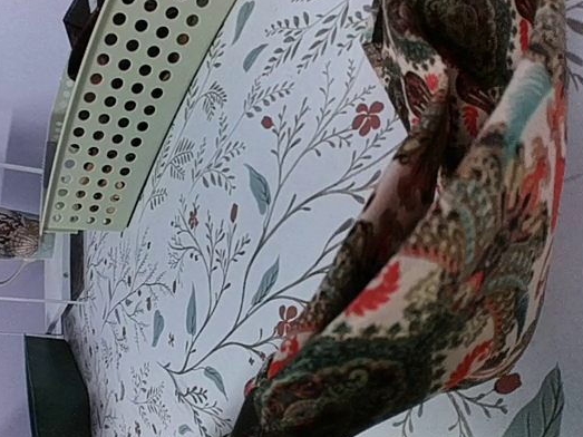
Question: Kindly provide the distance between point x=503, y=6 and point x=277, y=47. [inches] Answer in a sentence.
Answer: The Euclidean distance from point x=503, y=6 to point x=277, y=47 measures 4.9 in.

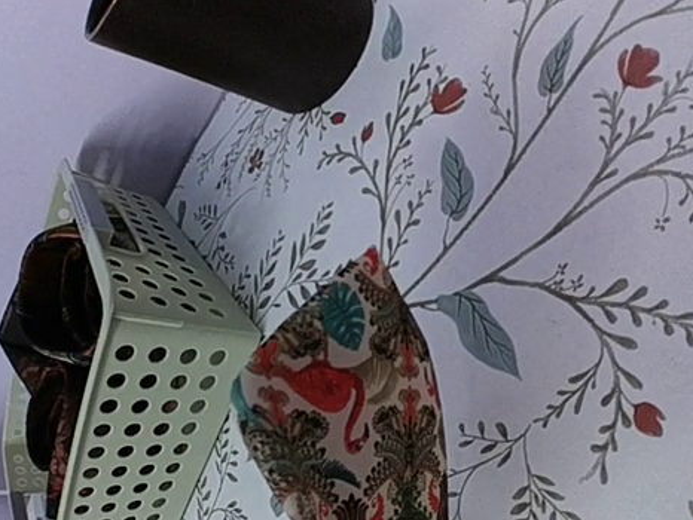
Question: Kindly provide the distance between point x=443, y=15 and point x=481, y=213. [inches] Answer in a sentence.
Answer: The Euclidean distance from point x=443, y=15 to point x=481, y=213 measures 3.5 in.

